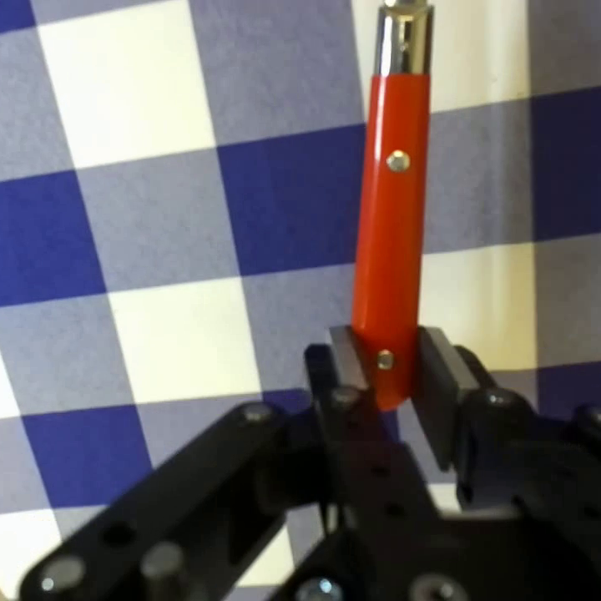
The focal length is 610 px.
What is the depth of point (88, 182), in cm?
19.1
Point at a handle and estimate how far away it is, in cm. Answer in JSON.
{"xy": [391, 233], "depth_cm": 15.2}
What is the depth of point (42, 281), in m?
0.205
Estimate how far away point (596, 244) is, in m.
0.181
